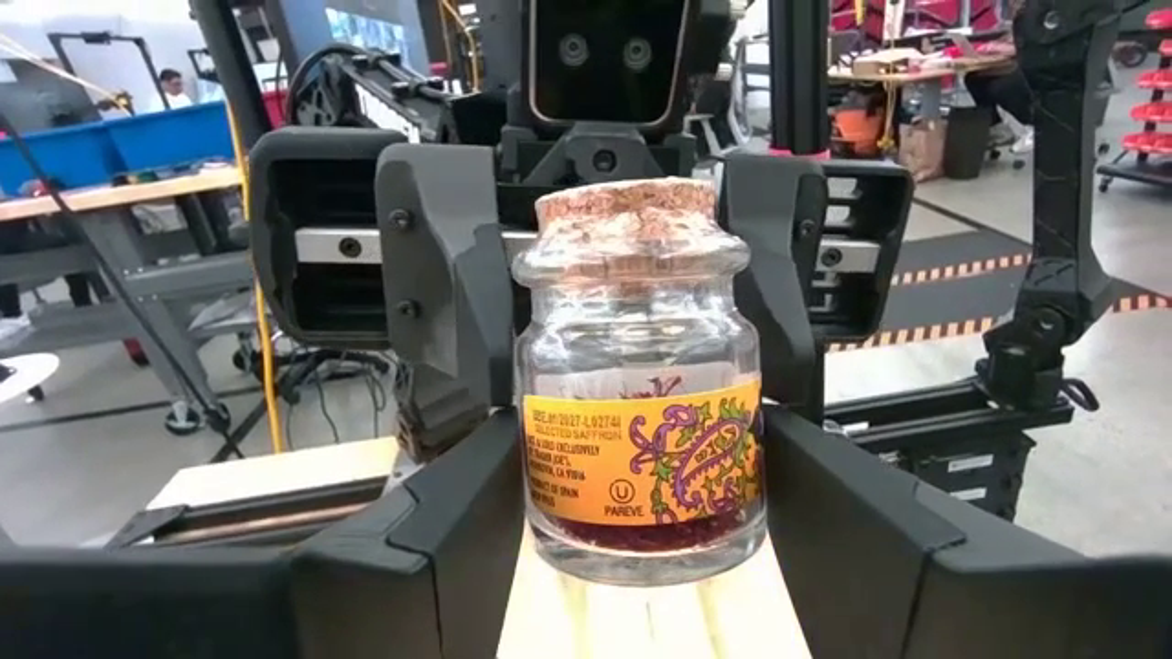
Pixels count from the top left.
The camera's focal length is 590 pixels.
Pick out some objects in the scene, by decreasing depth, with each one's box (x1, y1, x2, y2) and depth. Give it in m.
1. wooden workbench: [828, 57, 1013, 86], 3.981 m
2. blue plastic bin: [0, 123, 126, 196], 2.089 m
3. blue plastic bin: [104, 103, 233, 172], 2.058 m
4. wooden workbench: [0, 167, 240, 221], 1.980 m
5. wooden workbench: [148, 439, 811, 659], 0.470 m

